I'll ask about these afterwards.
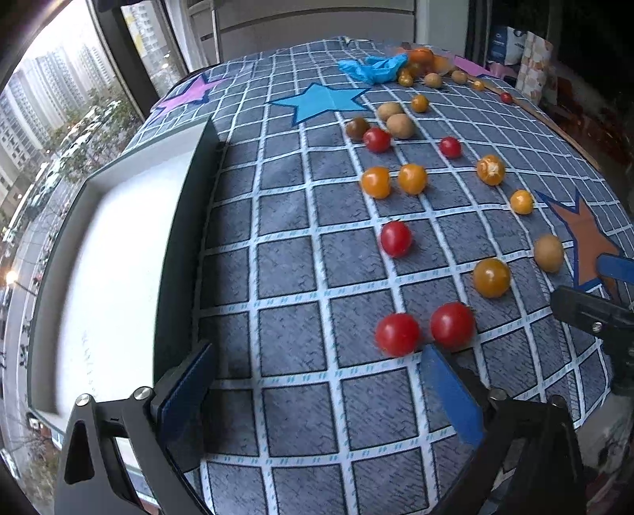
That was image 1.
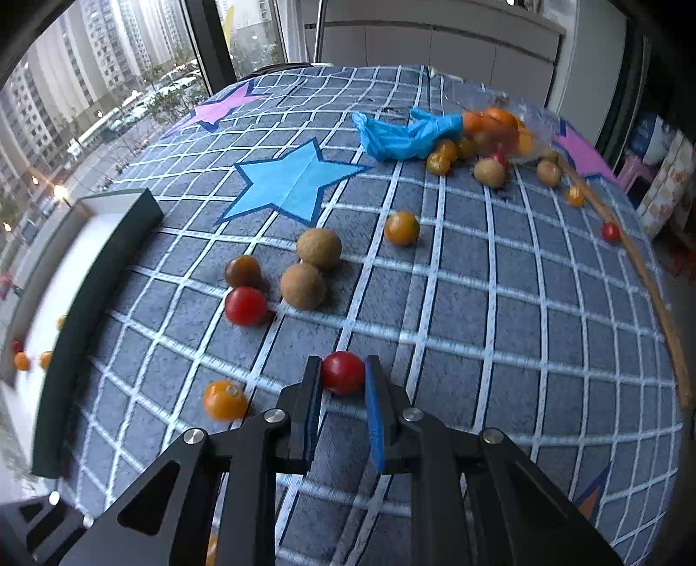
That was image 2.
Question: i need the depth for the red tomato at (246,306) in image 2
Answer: Close to 13.4 cm.

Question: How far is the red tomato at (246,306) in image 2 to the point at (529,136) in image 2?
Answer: ~28.9 cm

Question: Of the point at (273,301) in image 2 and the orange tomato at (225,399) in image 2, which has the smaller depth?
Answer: The orange tomato at (225,399) in image 2, I think.

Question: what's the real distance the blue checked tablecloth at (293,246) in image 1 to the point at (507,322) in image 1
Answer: Straight line: 13.8 cm.

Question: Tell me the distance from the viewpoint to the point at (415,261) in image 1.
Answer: Somewhere near 13.4 cm.

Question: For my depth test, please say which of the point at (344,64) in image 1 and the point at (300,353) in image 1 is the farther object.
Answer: It would be the point at (344,64) in image 1.

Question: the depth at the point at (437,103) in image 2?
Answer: Close to 28.7 cm.

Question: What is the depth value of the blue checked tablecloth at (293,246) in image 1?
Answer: Close to 14.8 cm.

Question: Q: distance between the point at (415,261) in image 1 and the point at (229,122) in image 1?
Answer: ~26.3 cm

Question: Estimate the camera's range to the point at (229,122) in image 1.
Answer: Roughly 25.3 cm.

